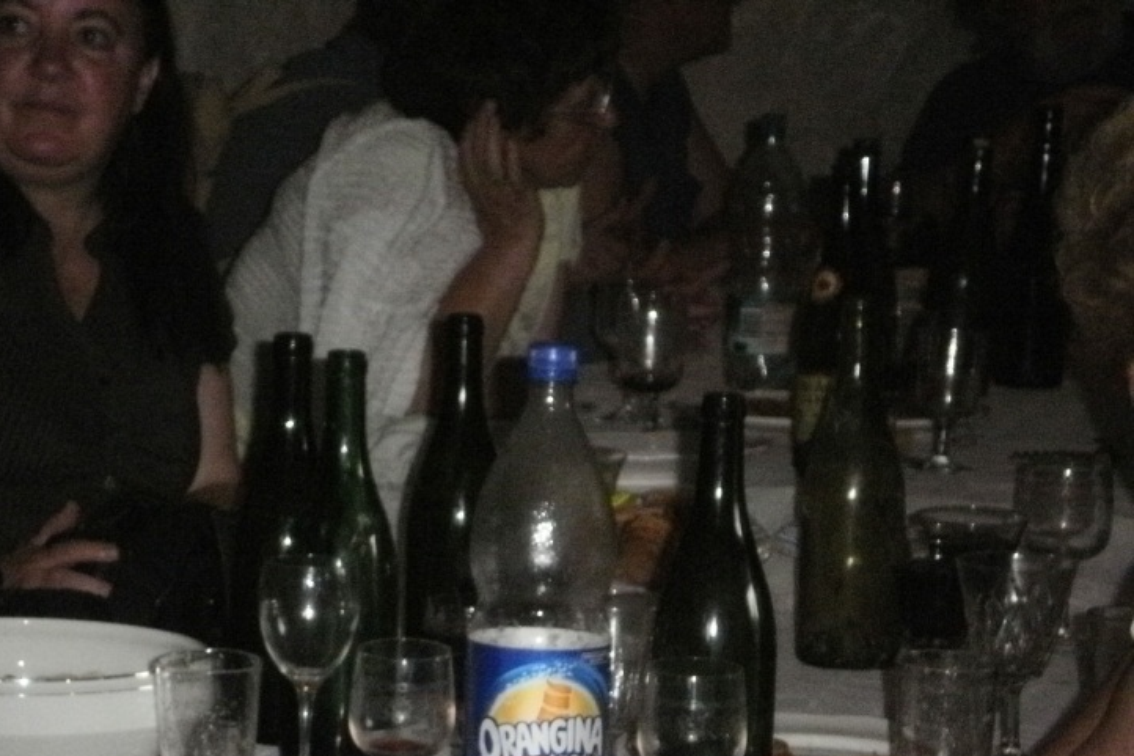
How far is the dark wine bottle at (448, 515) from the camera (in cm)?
302.7
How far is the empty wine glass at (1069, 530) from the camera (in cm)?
326.9
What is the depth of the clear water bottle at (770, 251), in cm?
473.4
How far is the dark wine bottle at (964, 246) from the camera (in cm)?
423.8
